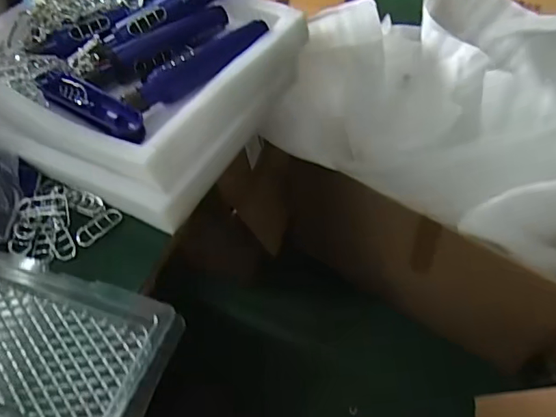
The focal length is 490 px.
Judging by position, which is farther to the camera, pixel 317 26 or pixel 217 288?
pixel 217 288

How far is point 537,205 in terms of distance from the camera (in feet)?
2.70

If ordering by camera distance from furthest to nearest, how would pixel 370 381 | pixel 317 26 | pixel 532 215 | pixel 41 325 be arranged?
pixel 370 381
pixel 317 26
pixel 532 215
pixel 41 325

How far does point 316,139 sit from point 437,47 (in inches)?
16.14

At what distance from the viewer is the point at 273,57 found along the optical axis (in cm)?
56.5

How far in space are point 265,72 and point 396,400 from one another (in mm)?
876

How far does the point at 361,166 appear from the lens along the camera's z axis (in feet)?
3.55

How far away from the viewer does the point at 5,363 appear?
44.9 centimetres

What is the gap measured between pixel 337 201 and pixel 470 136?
31.0 centimetres

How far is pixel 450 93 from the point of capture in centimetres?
107.6

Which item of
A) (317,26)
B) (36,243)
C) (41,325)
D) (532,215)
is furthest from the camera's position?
(317,26)

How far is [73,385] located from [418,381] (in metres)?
0.90

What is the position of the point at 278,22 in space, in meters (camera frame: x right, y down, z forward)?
(0.001, -0.223, 0.593)

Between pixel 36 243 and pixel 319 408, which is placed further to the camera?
pixel 319 408

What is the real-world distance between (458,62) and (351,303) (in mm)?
616

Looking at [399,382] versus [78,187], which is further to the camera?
[399,382]

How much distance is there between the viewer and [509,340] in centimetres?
104.3

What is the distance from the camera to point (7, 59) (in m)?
0.61

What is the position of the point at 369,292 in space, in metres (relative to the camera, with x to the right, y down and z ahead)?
(0.222, 0.203, 1.202)

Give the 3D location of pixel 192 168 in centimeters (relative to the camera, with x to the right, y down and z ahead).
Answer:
(-8.9, -4.2, 51.6)

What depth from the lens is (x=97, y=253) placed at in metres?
0.51

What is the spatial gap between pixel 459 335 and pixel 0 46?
101.6cm

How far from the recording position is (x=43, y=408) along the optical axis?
0.41m
